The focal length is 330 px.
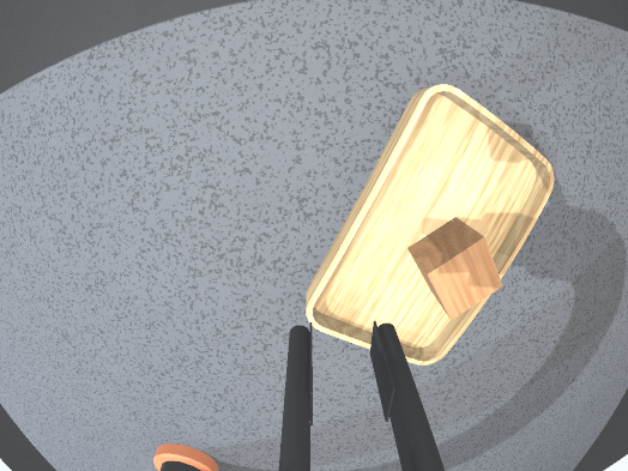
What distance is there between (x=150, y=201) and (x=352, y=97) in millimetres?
172

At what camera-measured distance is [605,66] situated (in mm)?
196

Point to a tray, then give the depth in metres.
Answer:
(414,204), 0.237 metres

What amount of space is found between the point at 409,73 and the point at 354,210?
108 mm

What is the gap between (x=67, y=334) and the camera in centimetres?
27.9

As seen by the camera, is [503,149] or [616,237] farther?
[616,237]

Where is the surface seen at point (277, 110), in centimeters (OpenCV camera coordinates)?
(-2.5, -8.6, 21.4)

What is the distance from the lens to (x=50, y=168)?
0.719 feet

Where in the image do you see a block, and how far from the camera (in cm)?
[457, 266], 20.4 cm

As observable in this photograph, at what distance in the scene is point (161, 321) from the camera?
27.1 cm

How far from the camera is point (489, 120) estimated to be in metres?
0.199

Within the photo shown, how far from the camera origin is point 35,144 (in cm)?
21.1

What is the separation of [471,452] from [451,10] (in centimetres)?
53.4

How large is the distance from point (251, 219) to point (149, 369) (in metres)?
0.204

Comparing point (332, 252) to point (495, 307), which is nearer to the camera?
point (332, 252)

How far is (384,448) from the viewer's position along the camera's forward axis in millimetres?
346

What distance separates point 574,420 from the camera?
37.6 centimetres

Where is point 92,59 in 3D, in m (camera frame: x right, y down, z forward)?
(-0.176, -0.138, 0.191)
